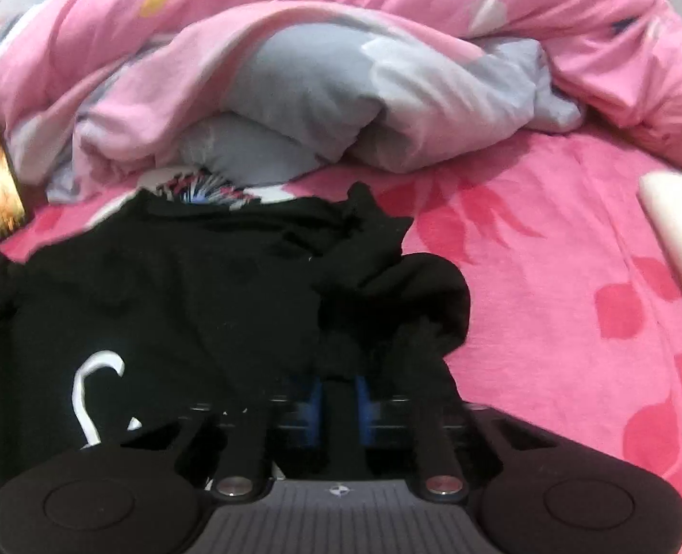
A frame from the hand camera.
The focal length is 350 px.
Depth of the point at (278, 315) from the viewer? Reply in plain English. In camera coordinates, the point at (278, 315) has a depth of 17.3 cm.
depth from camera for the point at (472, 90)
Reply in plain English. By my estimate, the point at (472, 90) is 20.5 cm from the camera.
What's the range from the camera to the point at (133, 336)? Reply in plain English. The z-distance from the camera to the point at (133, 336) is 17.7 cm.
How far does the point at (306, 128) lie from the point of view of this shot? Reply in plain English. The point at (306, 128) is at a depth of 23.7 cm.
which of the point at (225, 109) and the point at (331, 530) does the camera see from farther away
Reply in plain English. As for the point at (225, 109) and the point at (331, 530), the farther away is the point at (225, 109).
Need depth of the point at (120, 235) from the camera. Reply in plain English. Seen from the camera, the point at (120, 235) lies at a depth of 24.3 cm.
